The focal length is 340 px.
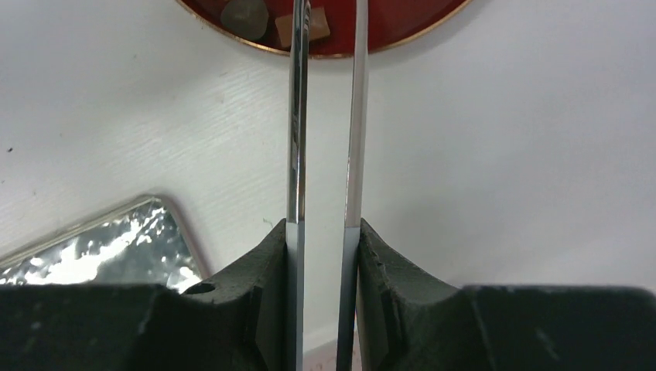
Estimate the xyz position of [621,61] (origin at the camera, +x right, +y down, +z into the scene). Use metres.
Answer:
(0.230, -0.098, 0.259)

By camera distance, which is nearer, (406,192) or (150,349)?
(150,349)

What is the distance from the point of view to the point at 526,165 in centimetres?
26.7

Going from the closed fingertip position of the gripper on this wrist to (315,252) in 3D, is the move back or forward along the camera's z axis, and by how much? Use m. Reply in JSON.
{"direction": "forward", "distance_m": 0.124}

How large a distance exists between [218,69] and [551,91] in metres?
0.263

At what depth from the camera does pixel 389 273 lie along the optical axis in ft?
0.277

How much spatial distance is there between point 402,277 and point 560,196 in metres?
0.254

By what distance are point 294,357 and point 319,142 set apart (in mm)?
181

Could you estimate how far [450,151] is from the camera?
0.266 m

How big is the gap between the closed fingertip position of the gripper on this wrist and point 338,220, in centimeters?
12.3

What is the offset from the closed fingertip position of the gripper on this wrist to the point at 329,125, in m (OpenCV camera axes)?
(0.004, -0.065, 0.115)

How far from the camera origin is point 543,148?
0.871 ft

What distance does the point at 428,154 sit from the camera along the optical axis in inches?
10.48

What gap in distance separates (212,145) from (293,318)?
0.192 metres

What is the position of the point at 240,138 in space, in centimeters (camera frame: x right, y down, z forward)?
(-6.8, -3.8, 26.6)

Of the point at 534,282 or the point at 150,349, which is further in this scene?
the point at 534,282

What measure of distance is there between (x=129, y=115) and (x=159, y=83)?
0.035 metres

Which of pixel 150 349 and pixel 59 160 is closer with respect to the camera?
pixel 150 349

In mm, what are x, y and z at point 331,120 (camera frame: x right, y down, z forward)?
(4, -52, 264)

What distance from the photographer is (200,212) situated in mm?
271

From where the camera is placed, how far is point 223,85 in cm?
26.2

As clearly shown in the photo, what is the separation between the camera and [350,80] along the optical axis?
26.1 cm

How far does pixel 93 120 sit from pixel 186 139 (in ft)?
0.246

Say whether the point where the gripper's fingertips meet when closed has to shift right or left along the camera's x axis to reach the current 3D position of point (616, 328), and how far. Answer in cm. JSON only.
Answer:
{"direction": "right", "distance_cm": 2.9}

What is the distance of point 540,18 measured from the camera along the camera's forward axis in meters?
0.256
